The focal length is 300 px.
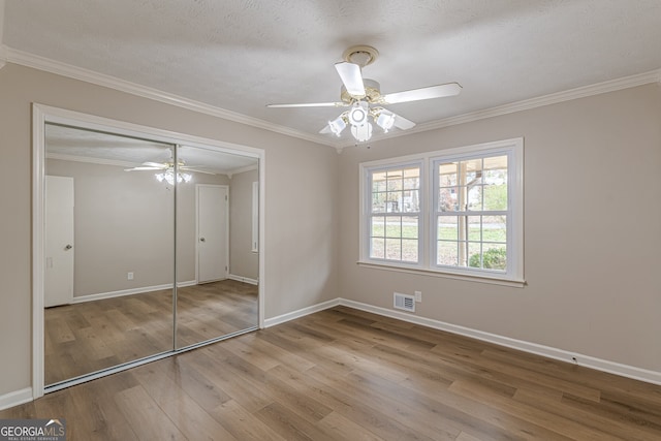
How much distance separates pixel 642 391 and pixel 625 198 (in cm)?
161

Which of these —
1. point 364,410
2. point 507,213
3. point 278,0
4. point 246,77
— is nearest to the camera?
point 278,0

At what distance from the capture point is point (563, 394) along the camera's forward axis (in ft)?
7.86

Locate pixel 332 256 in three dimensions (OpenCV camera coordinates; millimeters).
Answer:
(25, 583, 4824)

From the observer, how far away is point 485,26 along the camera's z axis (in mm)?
1907

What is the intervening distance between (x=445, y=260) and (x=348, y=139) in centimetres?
230

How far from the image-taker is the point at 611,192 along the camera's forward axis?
8.96 feet

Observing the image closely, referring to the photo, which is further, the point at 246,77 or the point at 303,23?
the point at 246,77

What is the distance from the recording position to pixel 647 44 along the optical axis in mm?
2113

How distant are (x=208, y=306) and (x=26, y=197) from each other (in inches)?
78.5

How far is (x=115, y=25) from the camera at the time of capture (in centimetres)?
192

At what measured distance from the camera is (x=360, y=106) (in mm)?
2203

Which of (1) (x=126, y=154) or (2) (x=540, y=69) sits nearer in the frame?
(2) (x=540, y=69)

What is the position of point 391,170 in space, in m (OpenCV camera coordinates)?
(0.90, -0.72, 4.37)

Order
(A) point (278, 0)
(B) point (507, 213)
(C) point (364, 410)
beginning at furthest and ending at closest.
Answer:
(B) point (507, 213) > (C) point (364, 410) > (A) point (278, 0)

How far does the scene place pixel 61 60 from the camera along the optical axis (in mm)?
2338

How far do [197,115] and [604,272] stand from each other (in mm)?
4322

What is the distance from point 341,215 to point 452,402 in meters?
3.08

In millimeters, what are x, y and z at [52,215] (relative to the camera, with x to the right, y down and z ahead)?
(-2300, -43, 2473)

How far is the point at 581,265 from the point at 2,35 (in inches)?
196

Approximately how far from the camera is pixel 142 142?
2.94 m

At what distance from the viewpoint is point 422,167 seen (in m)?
3.96
